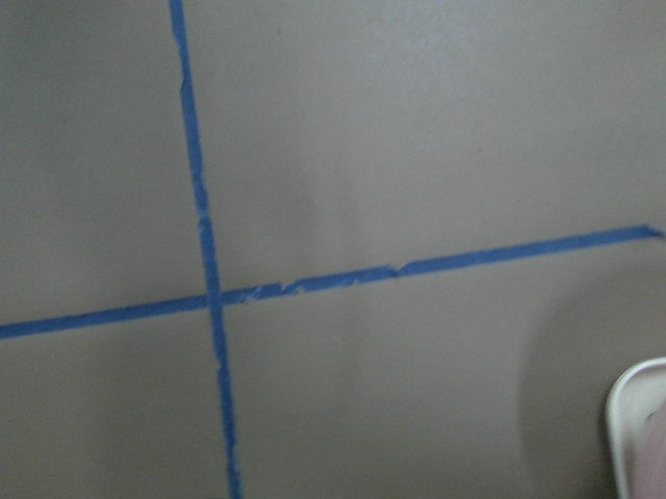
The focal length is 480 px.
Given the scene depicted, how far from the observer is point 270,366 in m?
0.343

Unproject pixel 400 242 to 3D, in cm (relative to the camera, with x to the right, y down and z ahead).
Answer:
(4.7, -0.4, 34.7)

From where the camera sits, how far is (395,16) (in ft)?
1.179

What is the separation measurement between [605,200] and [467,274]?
0.370 feet

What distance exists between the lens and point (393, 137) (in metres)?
0.353

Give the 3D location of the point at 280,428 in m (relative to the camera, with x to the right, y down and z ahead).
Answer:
(-0.038, 0.127, 0.339)

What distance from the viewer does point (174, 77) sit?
36.0cm

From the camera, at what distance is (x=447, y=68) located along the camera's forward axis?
0.355 m

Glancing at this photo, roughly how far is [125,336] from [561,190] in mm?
332

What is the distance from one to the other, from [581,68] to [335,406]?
0.304m

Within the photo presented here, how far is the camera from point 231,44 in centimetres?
36.1

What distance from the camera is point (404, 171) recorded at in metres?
0.351

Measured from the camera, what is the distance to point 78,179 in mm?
357

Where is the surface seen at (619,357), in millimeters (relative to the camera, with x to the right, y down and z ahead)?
(200, 77, 336)

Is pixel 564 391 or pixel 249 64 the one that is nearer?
pixel 564 391

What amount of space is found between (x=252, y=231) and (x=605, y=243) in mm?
253

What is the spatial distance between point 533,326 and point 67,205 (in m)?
0.350

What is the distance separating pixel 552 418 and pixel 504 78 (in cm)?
24.6

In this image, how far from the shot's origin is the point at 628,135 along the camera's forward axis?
13.72 inches
